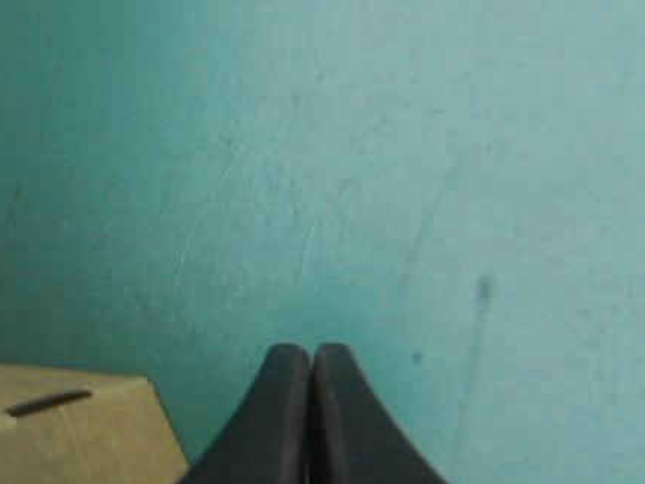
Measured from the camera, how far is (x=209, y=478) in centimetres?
8.1

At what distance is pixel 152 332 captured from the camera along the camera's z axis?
294 millimetres

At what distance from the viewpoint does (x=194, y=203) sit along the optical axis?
30.0cm

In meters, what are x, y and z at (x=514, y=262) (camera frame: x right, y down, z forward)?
(0.076, 0.008, 0.297)

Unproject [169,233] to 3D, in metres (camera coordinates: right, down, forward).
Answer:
(-0.063, -0.004, 0.298)

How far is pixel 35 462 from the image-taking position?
18.3 cm

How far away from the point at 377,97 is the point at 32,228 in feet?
0.498

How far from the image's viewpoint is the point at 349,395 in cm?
10.1

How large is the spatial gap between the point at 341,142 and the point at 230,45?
0.063m

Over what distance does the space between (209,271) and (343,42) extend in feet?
0.365

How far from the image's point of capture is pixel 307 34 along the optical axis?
12.11 inches

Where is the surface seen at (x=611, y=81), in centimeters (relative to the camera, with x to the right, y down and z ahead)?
(11.9, -6.6, 30.5)

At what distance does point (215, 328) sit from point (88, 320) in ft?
0.167

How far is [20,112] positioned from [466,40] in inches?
7.46

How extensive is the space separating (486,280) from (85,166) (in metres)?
0.170

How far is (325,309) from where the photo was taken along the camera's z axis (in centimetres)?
29.5

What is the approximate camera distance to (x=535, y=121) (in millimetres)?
303

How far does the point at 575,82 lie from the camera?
305 millimetres
